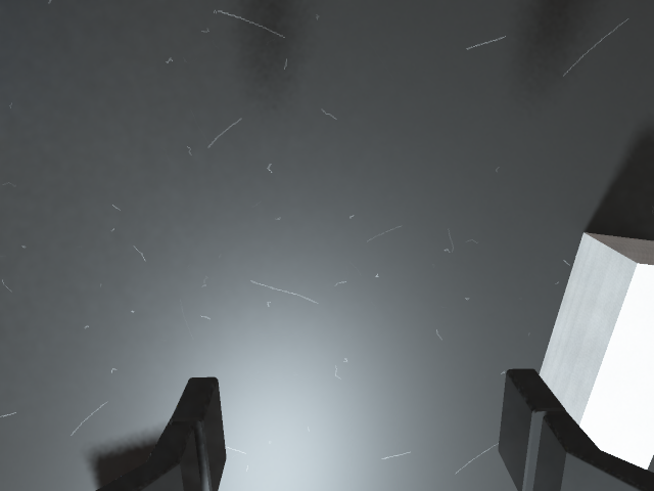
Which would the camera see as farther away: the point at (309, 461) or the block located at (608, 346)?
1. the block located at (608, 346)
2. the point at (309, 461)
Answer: 2
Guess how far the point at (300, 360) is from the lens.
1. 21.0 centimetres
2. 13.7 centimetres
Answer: 1
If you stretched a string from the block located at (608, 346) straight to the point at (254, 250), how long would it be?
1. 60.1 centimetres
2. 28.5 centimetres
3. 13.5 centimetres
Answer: 3
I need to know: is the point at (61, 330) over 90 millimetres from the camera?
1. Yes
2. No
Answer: 1
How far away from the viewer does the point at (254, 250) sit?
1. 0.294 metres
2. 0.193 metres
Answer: 2
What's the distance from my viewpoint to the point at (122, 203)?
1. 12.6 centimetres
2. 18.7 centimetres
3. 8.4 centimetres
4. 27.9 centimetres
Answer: 2
